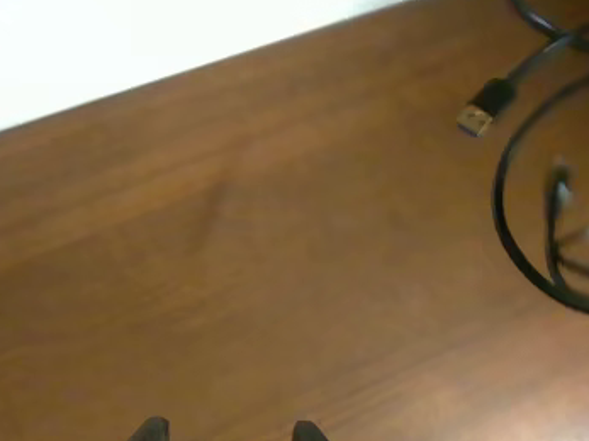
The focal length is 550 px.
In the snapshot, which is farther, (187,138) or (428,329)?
(187,138)

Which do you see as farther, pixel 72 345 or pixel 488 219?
pixel 488 219

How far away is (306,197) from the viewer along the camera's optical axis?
1.990 ft

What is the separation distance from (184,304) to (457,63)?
464 millimetres

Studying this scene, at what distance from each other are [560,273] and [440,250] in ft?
0.449

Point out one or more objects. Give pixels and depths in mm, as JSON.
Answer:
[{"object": "USB plug", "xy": [477, 117], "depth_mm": 698}]

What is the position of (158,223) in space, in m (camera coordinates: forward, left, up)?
(0.561, 0.141, -0.003)

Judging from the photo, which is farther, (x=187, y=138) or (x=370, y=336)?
(x=187, y=138)

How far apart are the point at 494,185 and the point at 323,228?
21.3 centimetres

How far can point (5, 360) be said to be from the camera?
0.475m

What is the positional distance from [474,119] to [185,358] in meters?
0.446

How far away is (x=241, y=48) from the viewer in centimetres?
66.7

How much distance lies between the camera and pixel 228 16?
60.4 centimetres

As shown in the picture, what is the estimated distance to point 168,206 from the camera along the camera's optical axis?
57.1cm

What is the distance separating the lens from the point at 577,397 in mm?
570

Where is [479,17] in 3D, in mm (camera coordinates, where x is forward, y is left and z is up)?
(772, -242, 268)

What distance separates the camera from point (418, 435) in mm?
522

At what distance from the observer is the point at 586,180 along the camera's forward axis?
0.688 meters
